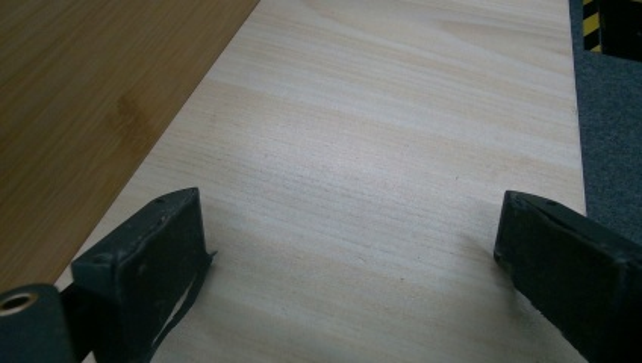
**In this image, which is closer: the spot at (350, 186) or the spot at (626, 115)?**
the spot at (350, 186)

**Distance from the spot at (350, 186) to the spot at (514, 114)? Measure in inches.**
2.8 inches

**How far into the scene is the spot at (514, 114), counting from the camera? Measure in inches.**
5.0 inches

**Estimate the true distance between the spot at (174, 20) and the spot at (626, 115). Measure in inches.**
46.6 inches

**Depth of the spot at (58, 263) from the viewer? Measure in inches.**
3.7 inches

